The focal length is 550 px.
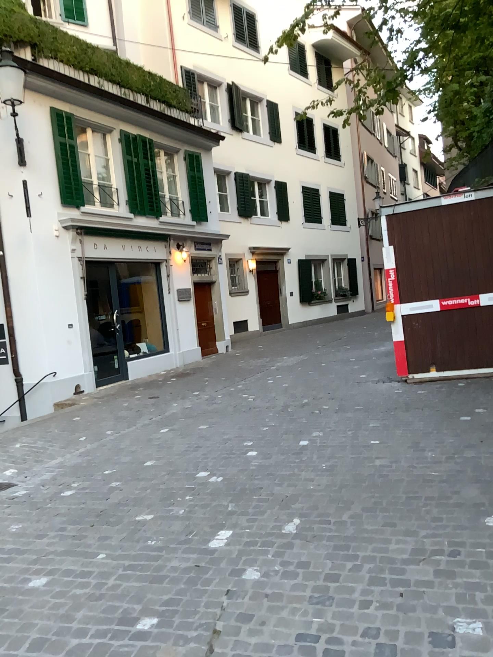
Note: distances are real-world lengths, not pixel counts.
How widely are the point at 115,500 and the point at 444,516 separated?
2.36 meters

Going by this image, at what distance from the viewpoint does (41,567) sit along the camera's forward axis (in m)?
3.14

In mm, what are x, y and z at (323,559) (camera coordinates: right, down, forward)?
(406, 1237, 2840)

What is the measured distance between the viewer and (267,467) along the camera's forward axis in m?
4.59

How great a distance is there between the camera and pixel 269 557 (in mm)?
2934

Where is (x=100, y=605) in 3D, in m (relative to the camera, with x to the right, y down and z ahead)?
(-0.70, 1.38, 2.65)

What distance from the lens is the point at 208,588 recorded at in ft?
8.84

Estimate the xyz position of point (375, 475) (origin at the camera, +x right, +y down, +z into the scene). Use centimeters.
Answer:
(96, 114, 407)

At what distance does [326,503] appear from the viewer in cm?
364

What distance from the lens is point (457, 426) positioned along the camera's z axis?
4840 mm

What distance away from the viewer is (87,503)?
4164mm

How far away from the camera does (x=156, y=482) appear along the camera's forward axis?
14.7ft

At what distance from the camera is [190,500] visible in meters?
3.98

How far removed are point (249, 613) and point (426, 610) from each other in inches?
30.1
